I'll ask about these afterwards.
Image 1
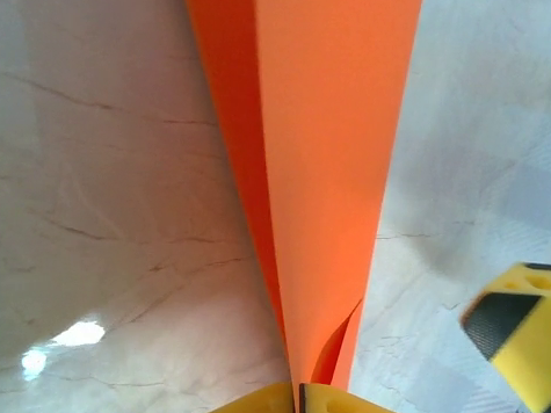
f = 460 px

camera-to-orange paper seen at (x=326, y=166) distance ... 12.6 cm
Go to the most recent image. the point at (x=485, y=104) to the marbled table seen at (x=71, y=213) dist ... 16.4 cm
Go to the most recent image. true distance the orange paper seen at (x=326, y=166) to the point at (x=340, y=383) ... 8.2 cm
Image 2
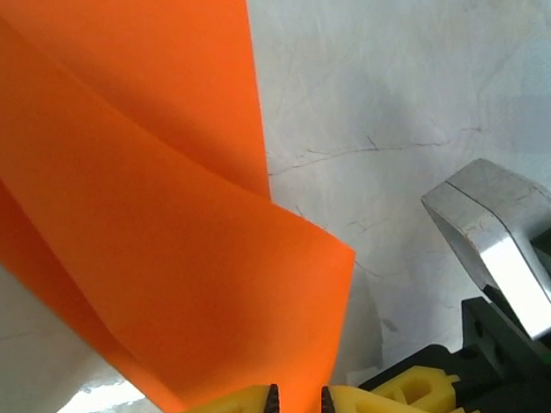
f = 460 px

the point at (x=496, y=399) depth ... 13.0 cm
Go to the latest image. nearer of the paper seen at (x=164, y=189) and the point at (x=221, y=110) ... The paper seen at (x=164, y=189)
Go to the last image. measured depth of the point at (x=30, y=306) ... 8.7 cm
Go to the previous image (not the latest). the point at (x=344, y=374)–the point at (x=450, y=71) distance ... 11.3 cm
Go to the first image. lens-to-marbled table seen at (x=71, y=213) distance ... 8.2 cm
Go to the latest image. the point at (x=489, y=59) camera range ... 23.0 cm
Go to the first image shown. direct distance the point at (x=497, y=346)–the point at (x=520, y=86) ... 11.9 cm
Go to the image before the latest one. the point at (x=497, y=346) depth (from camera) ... 14.9 cm
